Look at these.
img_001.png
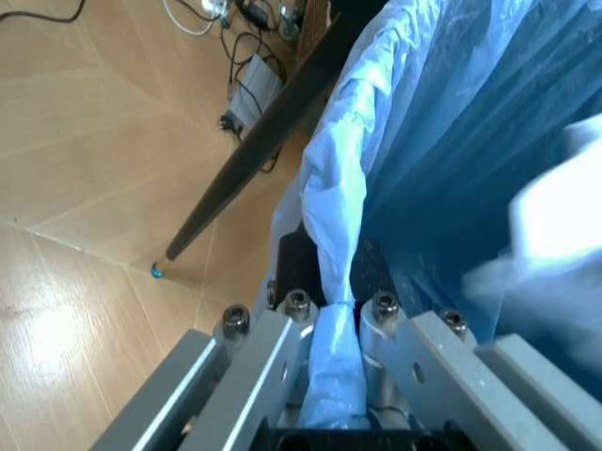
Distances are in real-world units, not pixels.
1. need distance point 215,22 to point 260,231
62.3 cm
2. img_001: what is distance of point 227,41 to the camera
113.5 cm
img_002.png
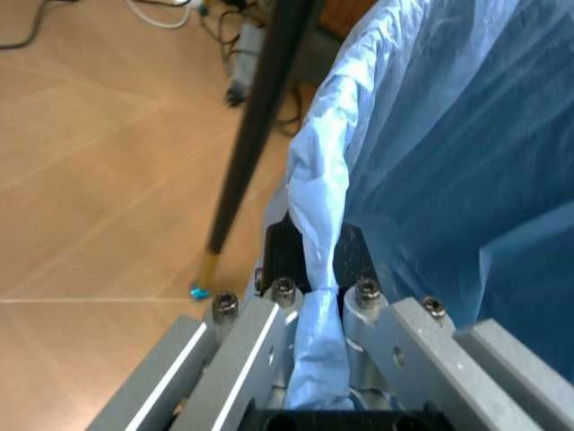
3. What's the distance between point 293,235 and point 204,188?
54.9 cm
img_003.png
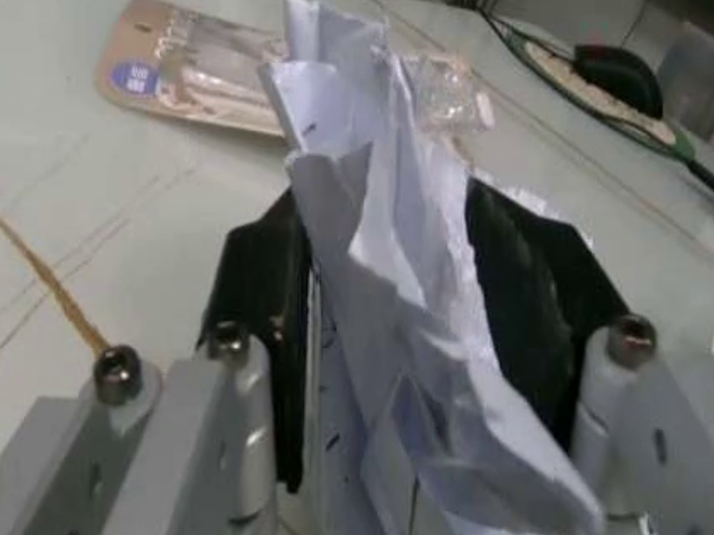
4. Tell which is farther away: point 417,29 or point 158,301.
point 417,29
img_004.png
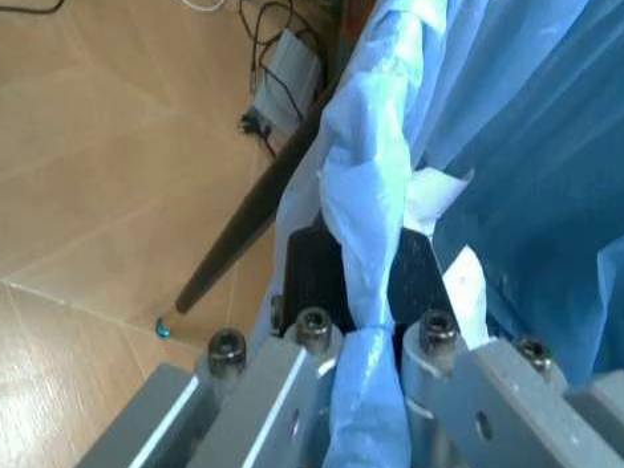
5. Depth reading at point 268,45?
120.8 cm
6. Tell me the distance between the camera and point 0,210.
77.1 cm
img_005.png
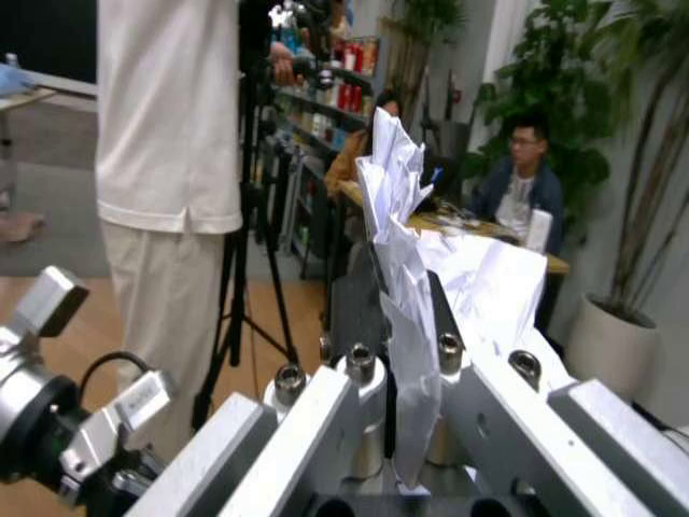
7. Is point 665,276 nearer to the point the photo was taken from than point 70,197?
yep
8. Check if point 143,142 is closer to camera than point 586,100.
yep
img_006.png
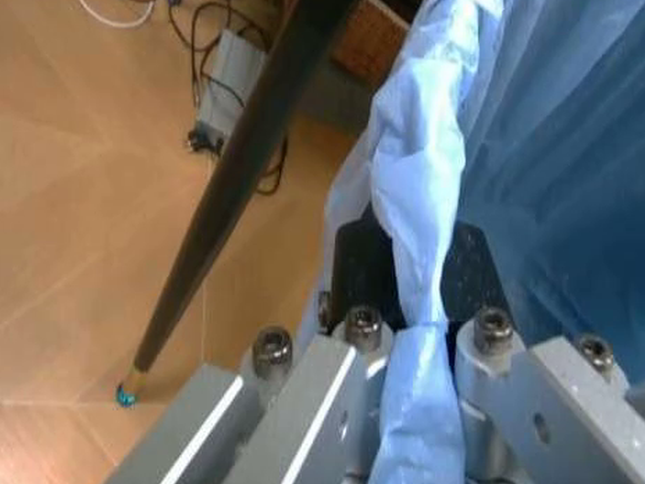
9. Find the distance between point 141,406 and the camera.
81.1 cm
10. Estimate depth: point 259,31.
127.1 cm
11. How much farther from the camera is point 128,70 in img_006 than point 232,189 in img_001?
49.8 cm
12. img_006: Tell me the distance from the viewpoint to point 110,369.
81.2 cm
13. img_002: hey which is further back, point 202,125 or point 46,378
point 202,125
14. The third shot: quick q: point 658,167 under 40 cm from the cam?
nope
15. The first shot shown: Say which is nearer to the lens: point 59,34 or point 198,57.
point 59,34
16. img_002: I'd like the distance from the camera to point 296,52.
30.2 cm
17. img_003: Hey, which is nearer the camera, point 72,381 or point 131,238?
point 72,381
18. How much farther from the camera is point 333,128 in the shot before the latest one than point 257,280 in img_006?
203.4 cm
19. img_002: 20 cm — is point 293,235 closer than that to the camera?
yep
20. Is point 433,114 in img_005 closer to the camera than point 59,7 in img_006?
nope
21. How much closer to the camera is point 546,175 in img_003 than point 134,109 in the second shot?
31.4 cm
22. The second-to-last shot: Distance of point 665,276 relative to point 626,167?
58.1 cm
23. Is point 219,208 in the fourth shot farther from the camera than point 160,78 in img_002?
yep
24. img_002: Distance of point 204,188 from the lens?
63.7 cm
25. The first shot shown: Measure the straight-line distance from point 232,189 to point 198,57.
67.8 cm
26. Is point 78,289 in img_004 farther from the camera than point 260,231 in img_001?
nope
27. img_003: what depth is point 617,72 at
60.6 cm
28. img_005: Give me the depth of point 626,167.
231.5 cm
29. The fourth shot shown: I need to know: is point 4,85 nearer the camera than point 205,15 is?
yep
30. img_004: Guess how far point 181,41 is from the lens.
106.6 cm
